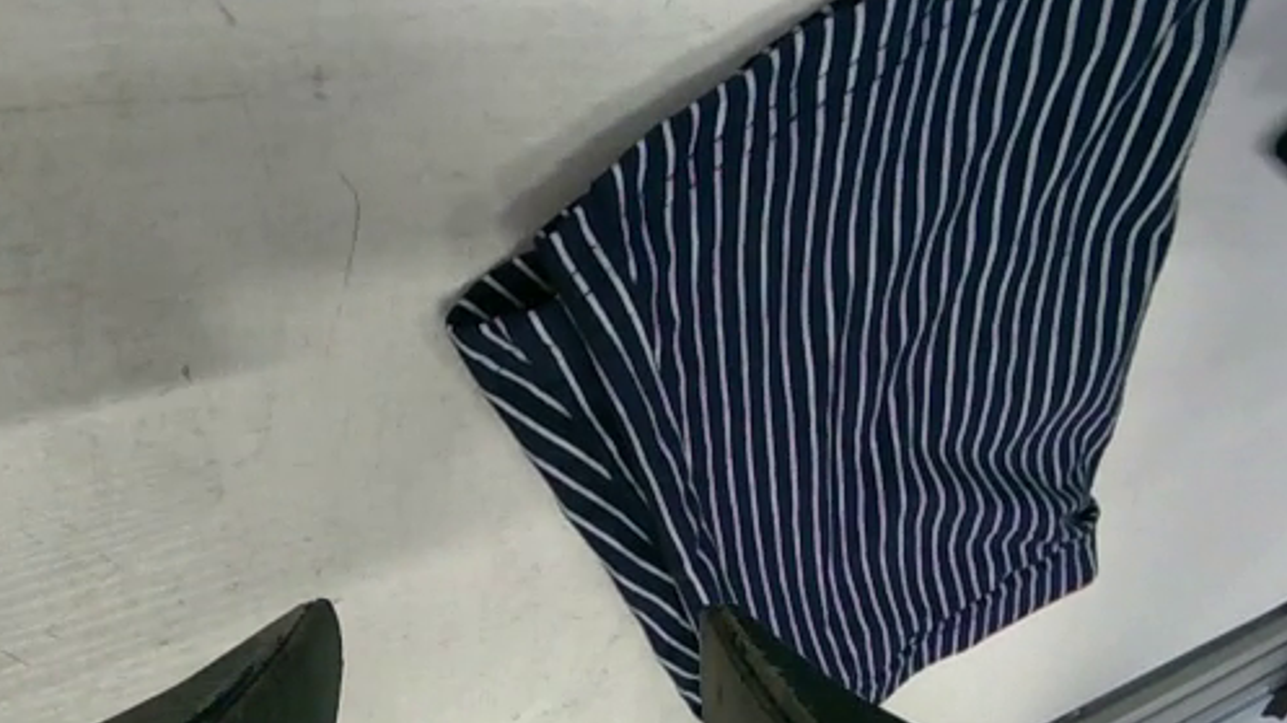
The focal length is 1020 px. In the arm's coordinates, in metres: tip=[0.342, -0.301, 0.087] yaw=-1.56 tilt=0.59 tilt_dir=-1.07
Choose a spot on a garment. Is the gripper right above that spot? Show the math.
Garment: pixel (806, 361)
Where the gripper would land: (354, 408)
Offset right in the picture ≈ 0.110 m
Offset up in the picture ≈ -0.014 m, ignoring height (the point only appears above the landing spot because of the viewpoint)
Picture right, in the arm's axes = (cos(yaw), sin(yaw)) = (cos(-1.56), sin(-1.56)) = (0.011, -1.000)
Picture up, in the arm's axes = (-sin(yaw), cos(yaw)) = (1.000, 0.011)
Move = offset right · picture right + offset up · picture up = 0.110 · (0.011, -1.000) + (-0.014) · (1.000, 0.011) = (-0.013, -0.110) m
Target = tip + move = (0.342, -0.301) + (-0.013, -0.110) = (0.329, -0.411) m
Distance to move = √((-0.013)² + (-0.110)²) = 0.111 m
Lined up (within 0.02 m)? 0.111 ≥ 0.02, so no
